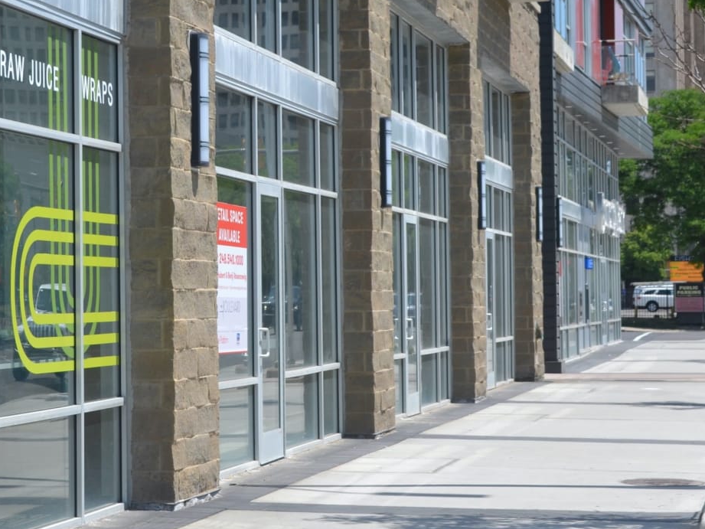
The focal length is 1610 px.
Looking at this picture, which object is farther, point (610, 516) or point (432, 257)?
point (432, 257)

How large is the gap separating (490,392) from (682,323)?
42.4m

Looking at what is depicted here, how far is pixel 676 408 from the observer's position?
2271 centimetres

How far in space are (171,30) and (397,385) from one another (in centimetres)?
928

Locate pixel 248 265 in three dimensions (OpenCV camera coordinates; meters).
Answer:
(-0.94, 0.01, 14.44)

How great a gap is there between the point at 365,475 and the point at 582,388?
13.5 m

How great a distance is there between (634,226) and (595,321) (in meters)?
30.7

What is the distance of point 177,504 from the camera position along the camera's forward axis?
1189cm

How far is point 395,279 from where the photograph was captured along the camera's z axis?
1999 centimetres

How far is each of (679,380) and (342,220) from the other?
45.0 feet

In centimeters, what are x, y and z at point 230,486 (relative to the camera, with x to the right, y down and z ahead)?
(-103, 187, 1354)

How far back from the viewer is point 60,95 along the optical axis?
35.7 feet

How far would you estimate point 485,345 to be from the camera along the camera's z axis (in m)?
25.0

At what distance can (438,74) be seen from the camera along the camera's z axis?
23.0 meters

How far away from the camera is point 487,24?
81.3 ft

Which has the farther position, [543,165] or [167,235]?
[543,165]

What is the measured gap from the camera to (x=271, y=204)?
15239 millimetres

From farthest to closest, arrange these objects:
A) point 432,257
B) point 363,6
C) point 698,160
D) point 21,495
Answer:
1. point 698,160
2. point 432,257
3. point 363,6
4. point 21,495

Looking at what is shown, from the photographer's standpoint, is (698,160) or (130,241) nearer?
(130,241)

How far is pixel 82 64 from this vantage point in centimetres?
1124

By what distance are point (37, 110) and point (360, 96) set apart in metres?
7.35

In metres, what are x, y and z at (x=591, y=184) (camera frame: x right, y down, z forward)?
(6.06, -2.05, 41.36)

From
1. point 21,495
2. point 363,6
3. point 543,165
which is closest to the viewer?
point 21,495
